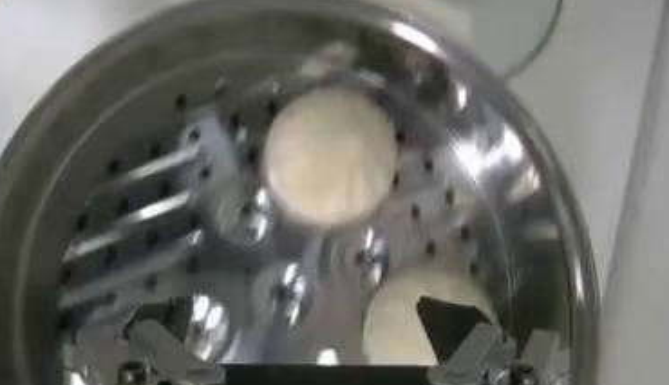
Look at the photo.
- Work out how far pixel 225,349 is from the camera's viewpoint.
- That's 330 millimeters.
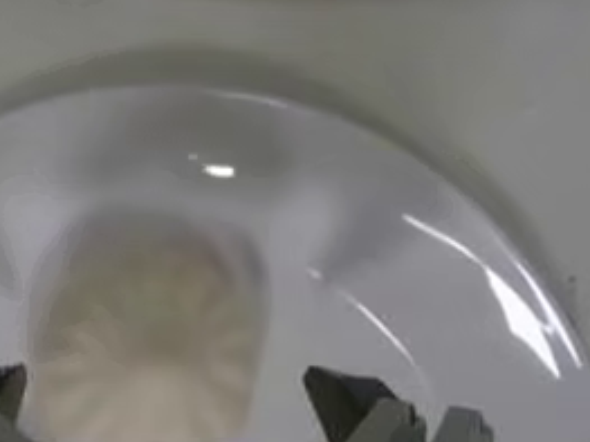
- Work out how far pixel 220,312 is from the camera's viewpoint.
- That's 270 millimeters.
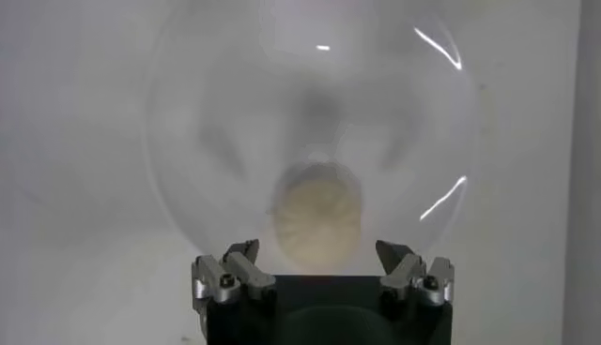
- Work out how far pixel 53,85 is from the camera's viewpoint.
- That's 272 millimeters.
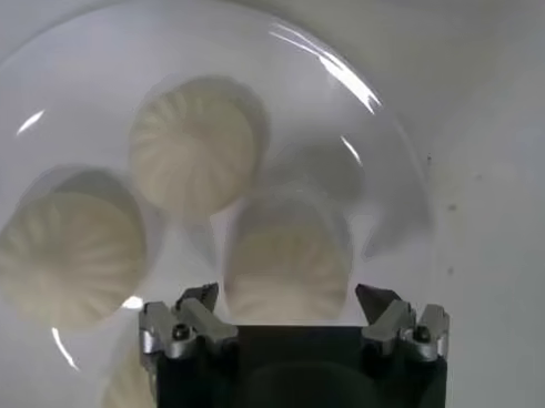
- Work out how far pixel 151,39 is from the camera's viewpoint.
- That's 226 millimeters.
